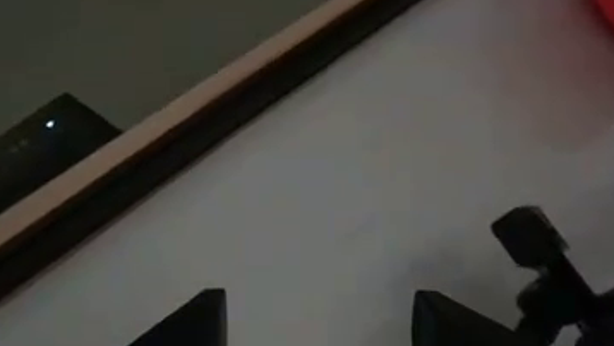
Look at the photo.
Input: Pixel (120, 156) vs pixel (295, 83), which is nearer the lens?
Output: That would be pixel (120, 156).
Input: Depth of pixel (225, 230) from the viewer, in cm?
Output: Somewhere near 34.1 cm.
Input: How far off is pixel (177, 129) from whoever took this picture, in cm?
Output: Roughly 34.3 cm.
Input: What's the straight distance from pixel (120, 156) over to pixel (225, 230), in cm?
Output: Close to 7.7 cm.
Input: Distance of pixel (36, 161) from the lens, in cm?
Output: 55.5 cm from the camera.
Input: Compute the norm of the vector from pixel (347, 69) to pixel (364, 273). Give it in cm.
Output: Best guess: 15.1 cm.
